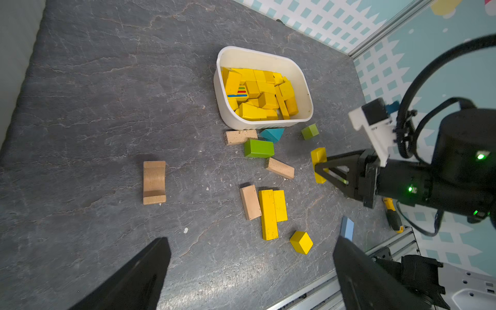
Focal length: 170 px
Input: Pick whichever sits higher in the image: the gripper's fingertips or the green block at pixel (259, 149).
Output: The green block at pixel (259, 149) is higher in the image.
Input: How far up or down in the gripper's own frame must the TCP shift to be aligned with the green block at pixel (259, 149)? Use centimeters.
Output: Move 7.4 centimeters down.
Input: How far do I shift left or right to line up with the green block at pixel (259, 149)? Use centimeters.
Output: It's 1.9 centimeters right.
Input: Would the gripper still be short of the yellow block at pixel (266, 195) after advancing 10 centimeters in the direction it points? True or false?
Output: true
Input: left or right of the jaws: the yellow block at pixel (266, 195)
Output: Looks like right.
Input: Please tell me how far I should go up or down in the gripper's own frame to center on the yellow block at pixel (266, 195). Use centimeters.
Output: Go 15.3 centimeters down.
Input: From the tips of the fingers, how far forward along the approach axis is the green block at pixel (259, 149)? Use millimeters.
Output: It's 265 millimeters.
